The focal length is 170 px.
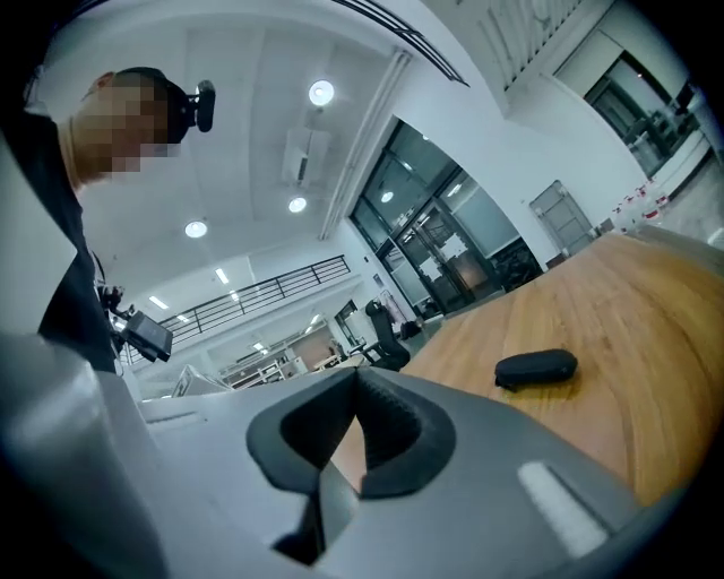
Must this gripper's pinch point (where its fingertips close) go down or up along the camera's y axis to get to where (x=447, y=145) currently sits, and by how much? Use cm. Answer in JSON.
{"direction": "up", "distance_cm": 246.3}

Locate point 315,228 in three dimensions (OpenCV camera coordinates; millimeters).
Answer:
(-1641, -2096, 6161)

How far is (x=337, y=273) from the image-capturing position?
5616 millimetres

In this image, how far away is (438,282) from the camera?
12.791 ft

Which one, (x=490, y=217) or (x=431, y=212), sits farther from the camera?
(x=431, y=212)

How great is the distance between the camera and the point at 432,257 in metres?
3.774

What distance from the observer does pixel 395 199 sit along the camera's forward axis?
13.269 ft

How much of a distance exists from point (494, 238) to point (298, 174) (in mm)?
4212

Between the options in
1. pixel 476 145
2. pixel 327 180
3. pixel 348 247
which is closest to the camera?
pixel 476 145

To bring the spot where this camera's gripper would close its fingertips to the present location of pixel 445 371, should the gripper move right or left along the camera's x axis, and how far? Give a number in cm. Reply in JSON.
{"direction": "right", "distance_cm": 27.7}

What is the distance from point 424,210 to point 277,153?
12.560ft

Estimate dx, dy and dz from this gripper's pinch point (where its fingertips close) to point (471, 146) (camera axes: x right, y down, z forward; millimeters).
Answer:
(1790, -2250, 1875)

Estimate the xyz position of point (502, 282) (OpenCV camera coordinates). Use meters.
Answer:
(2.386, -0.042, 2.349)

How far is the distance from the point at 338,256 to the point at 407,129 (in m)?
4.215

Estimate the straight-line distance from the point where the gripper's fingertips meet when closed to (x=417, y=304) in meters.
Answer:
4.888

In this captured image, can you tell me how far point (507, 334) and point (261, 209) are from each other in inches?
227.20

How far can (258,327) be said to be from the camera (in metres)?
4.002

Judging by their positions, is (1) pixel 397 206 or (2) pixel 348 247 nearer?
(1) pixel 397 206

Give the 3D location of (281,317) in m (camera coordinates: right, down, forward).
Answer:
(-2.100, 0.881, 4.362)

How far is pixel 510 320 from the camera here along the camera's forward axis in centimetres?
45.0

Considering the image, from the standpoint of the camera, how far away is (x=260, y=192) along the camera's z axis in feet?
13.249

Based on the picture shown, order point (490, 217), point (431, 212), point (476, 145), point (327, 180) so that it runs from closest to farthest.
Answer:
point (476, 145), point (490, 217), point (431, 212), point (327, 180)

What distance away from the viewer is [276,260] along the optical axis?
5.254 meters

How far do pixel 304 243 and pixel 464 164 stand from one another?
5191 mm

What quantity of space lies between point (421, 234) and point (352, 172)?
2447 mm

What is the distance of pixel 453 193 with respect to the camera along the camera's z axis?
2.889m
